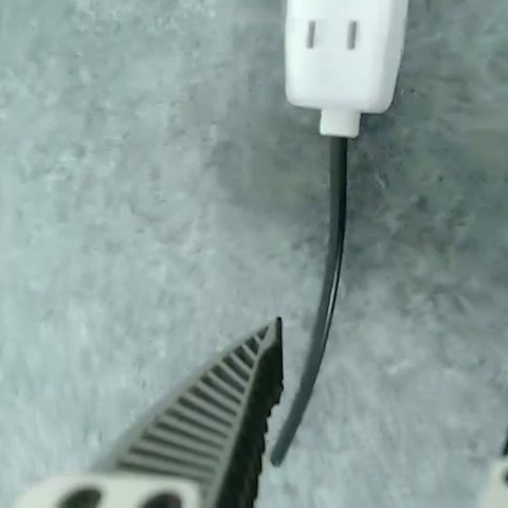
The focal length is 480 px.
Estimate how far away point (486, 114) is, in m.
0.142
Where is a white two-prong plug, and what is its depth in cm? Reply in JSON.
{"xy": [345, 44], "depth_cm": 13.2}
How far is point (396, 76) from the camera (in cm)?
13.8
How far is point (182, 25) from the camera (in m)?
0.175
